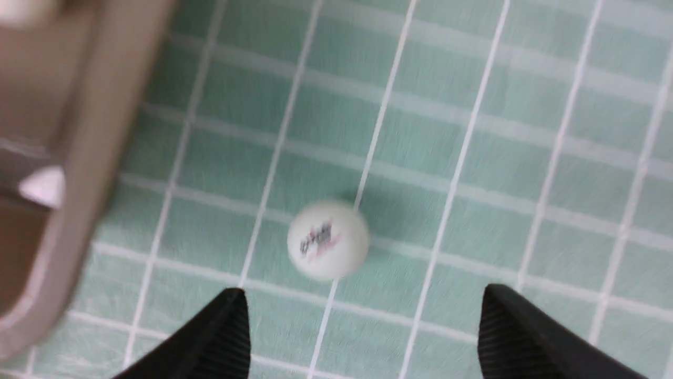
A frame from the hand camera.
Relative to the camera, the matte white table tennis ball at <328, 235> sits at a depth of 222 mm.
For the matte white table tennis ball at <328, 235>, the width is 39 mm.
